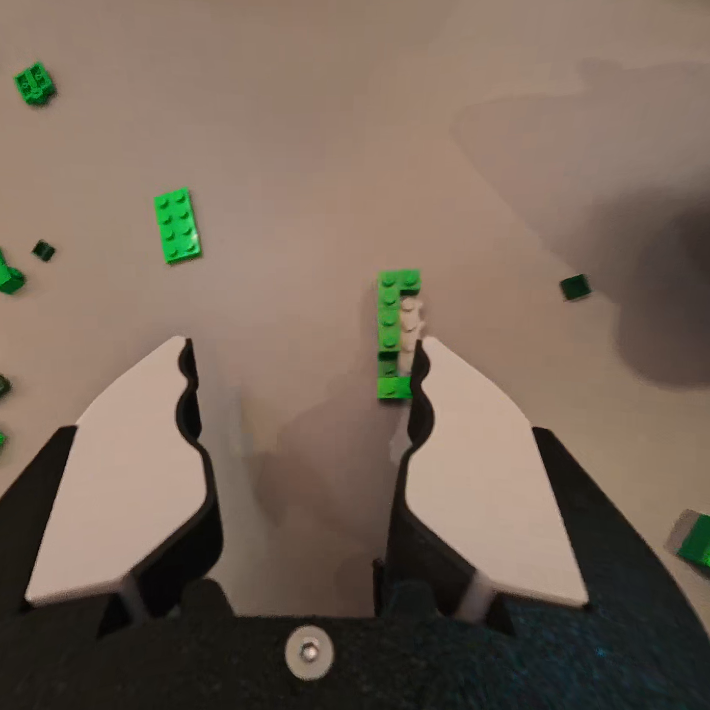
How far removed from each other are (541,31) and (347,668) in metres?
0.241

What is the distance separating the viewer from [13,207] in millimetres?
181

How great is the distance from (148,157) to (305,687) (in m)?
0.212

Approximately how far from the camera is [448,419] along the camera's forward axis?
3.72 inches

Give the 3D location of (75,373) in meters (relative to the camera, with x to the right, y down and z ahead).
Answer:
(-0.124, 0.008, 0.166)

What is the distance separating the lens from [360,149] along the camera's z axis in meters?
0.184

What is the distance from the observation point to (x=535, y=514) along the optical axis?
75mm

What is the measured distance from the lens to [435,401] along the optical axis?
0.329 feet

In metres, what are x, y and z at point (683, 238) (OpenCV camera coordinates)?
(0.123, -0.044, 0.175)

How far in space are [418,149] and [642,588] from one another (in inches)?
6.73

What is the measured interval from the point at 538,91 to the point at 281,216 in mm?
120

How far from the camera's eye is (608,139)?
0.183 meters

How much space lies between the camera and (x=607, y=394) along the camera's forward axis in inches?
6.50

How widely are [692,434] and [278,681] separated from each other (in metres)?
0.173

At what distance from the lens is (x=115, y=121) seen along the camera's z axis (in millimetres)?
189

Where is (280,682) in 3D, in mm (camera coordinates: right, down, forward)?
(-9, 37, 45)

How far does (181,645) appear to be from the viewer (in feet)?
0.153
